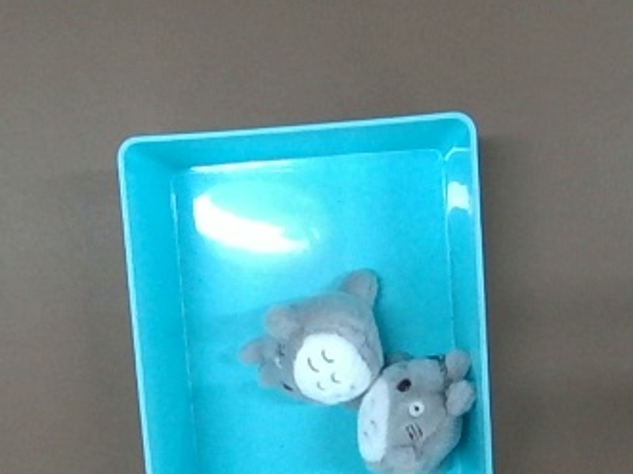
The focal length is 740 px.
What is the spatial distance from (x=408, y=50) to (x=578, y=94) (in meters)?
0.139

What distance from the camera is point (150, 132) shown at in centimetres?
61.2

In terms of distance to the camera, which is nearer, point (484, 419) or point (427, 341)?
point (484, 419)

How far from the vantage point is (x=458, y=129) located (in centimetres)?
51.7

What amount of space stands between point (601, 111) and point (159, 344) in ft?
1.271

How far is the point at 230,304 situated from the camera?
60.7 cm

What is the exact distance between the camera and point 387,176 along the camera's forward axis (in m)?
0.601

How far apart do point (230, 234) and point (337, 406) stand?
16.6 centimetres

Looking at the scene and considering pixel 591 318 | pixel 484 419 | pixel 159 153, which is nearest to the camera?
pixel 484 419

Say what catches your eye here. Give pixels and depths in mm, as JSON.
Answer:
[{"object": "container", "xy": [222, 274], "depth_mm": 607}]

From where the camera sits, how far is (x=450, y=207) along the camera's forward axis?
59.2 centimetres

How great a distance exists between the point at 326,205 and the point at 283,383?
0.482 ft

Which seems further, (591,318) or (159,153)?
(591,318)

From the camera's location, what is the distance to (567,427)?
58.9 cm

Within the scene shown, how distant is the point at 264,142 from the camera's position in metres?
0.545

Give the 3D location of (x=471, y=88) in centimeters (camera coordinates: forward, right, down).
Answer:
(59.7, 12.3, -11.6)

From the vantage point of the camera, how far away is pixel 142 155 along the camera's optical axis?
540 millimetres

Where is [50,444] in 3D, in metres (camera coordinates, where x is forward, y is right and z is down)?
(0.614, -0.224, 0.175)
